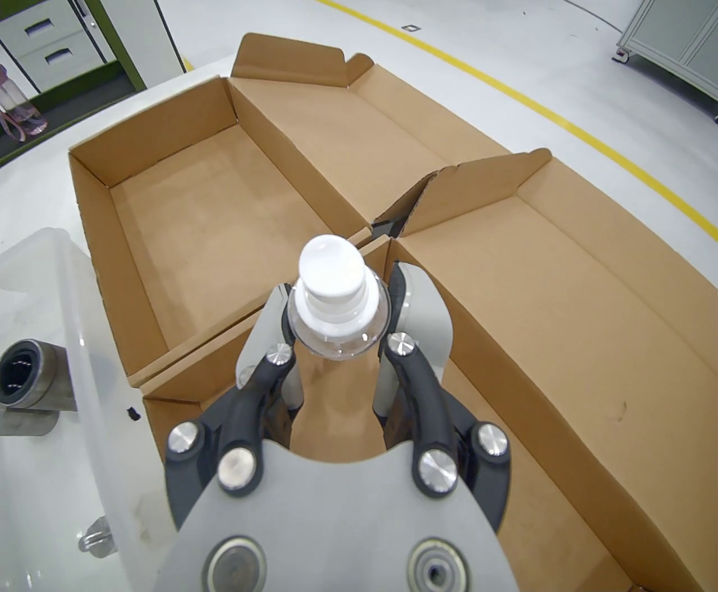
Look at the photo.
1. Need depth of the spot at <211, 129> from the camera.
Its depth is about 38.0 cm.
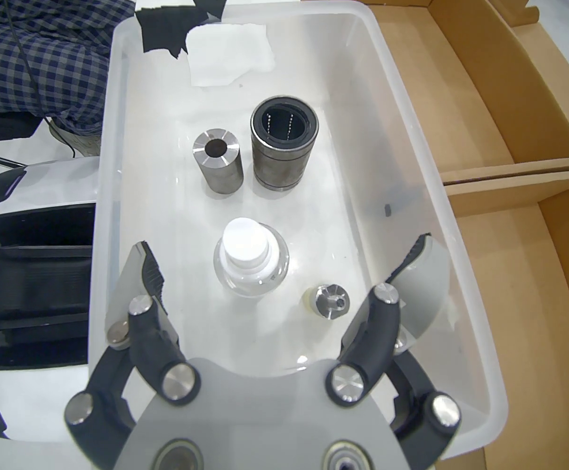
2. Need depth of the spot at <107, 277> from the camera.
Its depth is about 10.6 cm.
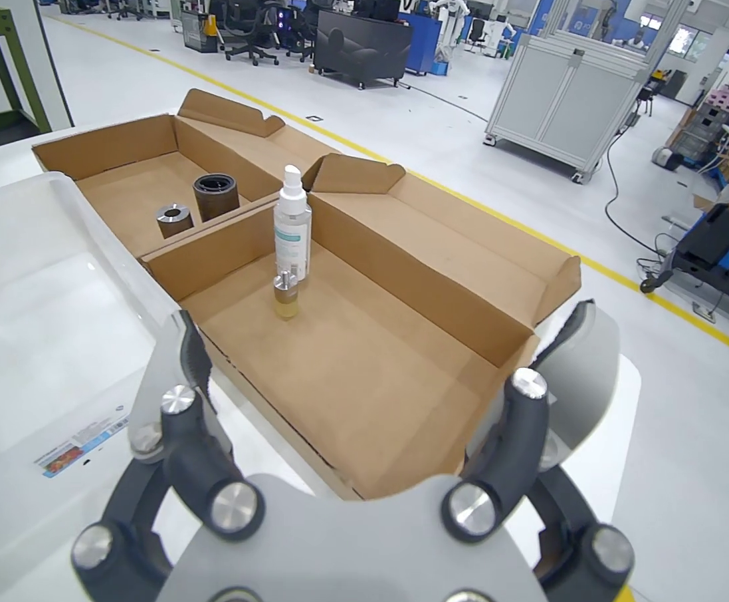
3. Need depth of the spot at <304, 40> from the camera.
Its depth is about 409.1 cm.
